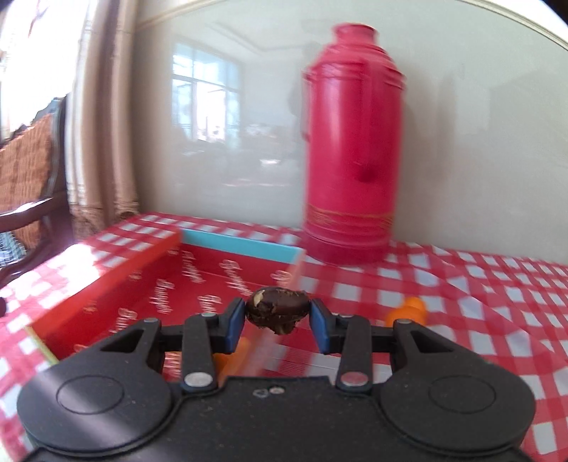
what is distance of the point at column 478, row 263 to the camera
Measure in inches. Tell me briefly.
Somewhere near 14.6 in.
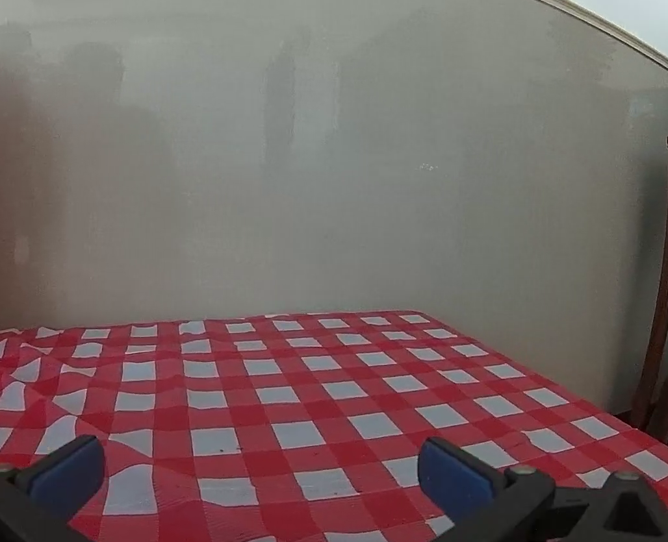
what is distance of the point at column 316, row 12 to the camera
Measure in inches. Tell me briefly.
Somewhere near 22.8 in.
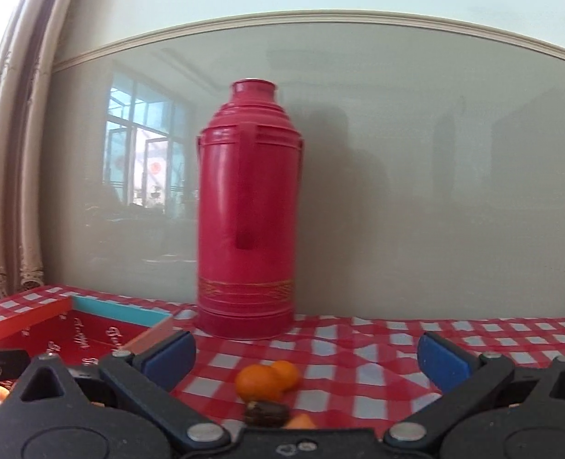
what is distance of the point at column 272, row 211 to the camera
Measure in inches. Tell me briefly.
Somewhere near 17.7 in.
